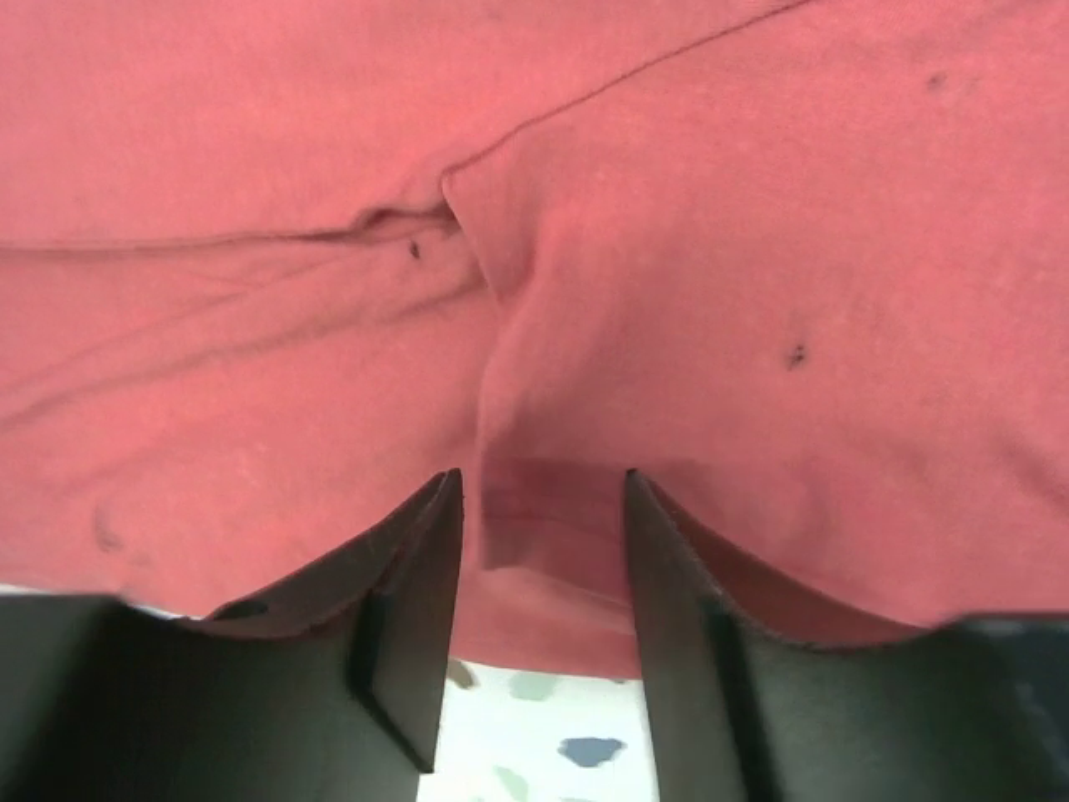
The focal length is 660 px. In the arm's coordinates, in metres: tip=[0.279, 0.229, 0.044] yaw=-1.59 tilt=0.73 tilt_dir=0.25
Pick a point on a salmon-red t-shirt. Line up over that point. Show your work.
Salmon-red t-shirt: at (336, 251)
Where the gripper would land: (562, 466)
Error right in the image ≈ -0.066 m
Error up in the image ≈ 0.056 m
Image right, in the arm's axes = (cos(yaw), sin(yaw)) = (cos(-1.59), sin(-1.59)) = (-0.019, -1.000)
Image up, in the arm's axes = (-sin(yaw), cos(yaw)) = (1.000, -0.019)
Move = error right × image right + error up × image up = -0.066 × (-0.019, -1.000) + 0.056 × (1.000, -0.019) = (0.057, 0.065) m
Target = tip + move = (0.279, 0.229) + (0.057, 0.065) = (0.336, 0.294) m
Length of the move = √(0.057² + 0.065²) = 0.086 m
Lined up to begin with (within 0.02 m)? 0.086 ≥ 0.02, so no
